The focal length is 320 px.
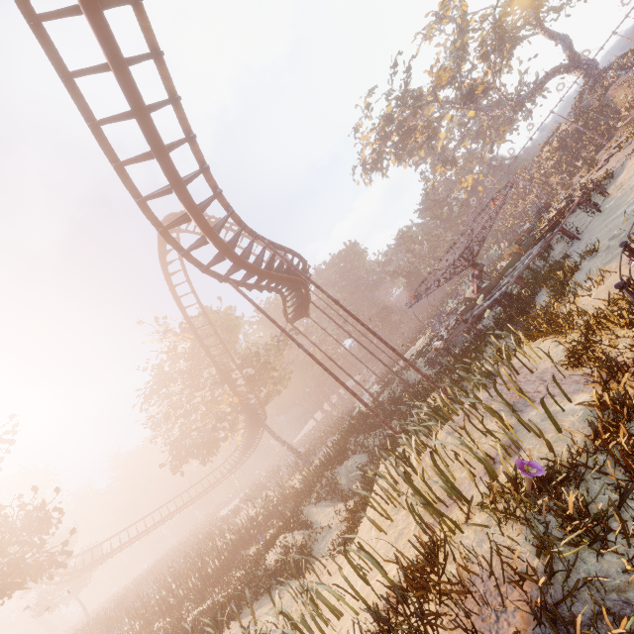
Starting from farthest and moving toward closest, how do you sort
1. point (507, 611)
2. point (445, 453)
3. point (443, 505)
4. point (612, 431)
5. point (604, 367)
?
point (445, 453) → point (443, 505) → point (604, 367) → point (612, 431) → point (507, 611)

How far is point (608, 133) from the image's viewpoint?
32031 mm

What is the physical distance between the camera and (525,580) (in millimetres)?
3367

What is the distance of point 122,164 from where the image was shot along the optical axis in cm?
809

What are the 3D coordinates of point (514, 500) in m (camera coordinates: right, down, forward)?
(2.54, 2.36, 4.07)

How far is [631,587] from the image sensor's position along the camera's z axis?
9.72 feet

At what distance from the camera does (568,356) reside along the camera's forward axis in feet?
23.6

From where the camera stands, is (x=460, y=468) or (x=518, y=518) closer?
(x=518, y=518)

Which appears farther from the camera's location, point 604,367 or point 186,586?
point 186,586

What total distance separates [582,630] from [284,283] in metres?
14.4

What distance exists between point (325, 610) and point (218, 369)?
19.7 metres

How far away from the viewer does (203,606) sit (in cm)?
1430

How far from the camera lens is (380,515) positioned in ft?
26.5

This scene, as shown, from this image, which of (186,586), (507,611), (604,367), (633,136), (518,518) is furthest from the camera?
(633,136)

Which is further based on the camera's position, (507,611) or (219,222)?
(219,222)

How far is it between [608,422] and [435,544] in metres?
3.31

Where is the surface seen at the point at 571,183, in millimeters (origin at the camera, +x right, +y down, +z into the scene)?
(25111, -13168, 31328)

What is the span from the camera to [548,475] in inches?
173

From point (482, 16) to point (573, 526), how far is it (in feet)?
150

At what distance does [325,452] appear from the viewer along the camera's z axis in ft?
70.9

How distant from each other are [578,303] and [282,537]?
14328 mm

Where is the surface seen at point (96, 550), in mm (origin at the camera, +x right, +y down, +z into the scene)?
(-28942, 30633, 41625)

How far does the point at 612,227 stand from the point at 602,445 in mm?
10711
